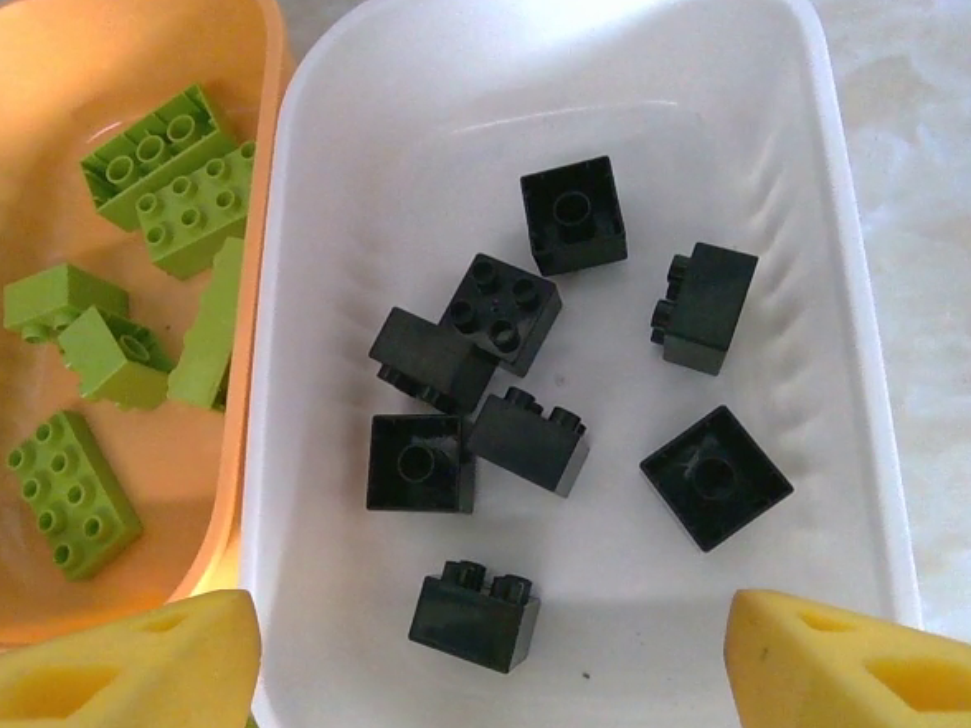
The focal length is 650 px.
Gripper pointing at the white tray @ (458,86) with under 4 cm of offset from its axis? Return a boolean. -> false
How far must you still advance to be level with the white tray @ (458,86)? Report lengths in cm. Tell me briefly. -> Close to 20.0 cm.
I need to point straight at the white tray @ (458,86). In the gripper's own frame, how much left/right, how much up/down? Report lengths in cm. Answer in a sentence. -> Move the gripper 1.1 cm to the left and 6.5 cm up.
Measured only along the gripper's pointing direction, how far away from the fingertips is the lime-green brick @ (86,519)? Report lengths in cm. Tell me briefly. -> 13.0 cm in the pointing direction.
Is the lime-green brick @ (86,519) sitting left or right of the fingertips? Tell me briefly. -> My answer: left.
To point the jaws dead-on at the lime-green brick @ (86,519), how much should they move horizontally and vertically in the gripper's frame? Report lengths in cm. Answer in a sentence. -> Move the gripper 15.3 cm to the left and 8.3 cm down.
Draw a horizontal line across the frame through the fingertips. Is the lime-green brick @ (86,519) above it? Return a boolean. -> True.
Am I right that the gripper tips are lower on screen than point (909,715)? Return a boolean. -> False.
